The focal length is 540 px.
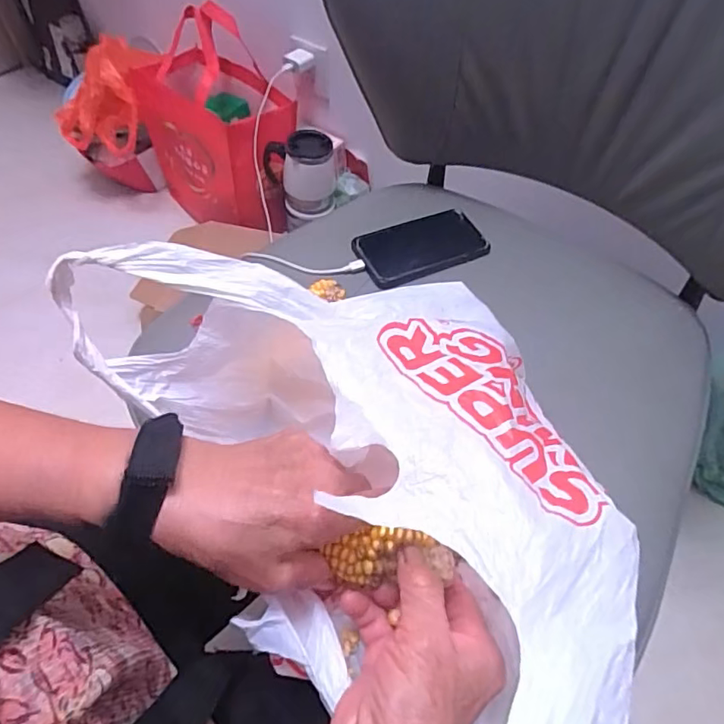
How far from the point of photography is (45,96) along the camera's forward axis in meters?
1.58

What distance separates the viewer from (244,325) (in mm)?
377

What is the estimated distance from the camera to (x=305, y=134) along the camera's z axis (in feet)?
3.37

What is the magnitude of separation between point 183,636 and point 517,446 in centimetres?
32.5

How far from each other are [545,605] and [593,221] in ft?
1.50

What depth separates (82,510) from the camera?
24.7 centimetres

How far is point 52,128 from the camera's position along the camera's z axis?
1.49m

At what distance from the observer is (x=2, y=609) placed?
0.24 metres

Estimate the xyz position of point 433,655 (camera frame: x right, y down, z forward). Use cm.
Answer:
(3.2, 13.2, 24.2)

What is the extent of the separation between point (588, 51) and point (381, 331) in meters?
0.36

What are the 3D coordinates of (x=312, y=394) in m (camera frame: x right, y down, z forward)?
(-0.036, 0.024, 0.393)

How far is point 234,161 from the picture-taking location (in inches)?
41.20

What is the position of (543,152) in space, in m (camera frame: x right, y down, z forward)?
(0.195, -0.224, 0.575)

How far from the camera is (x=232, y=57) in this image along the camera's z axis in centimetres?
102.7

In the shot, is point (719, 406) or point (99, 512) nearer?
point (99, 512)

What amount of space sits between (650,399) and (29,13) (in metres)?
1.85

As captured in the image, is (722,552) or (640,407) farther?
(722,552)

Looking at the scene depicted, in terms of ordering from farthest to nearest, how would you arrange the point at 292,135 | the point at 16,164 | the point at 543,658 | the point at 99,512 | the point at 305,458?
the point at 16,164, the point at 292,135, the point at 305,458, the point at 99,512, the point at 543,658

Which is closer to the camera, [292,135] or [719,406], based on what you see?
[719,406]

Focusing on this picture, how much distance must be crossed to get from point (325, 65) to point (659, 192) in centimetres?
69.8

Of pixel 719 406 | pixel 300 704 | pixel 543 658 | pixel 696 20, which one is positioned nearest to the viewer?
pixel 543 658

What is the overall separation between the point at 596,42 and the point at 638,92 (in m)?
0.06

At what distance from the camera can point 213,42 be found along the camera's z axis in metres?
1.01
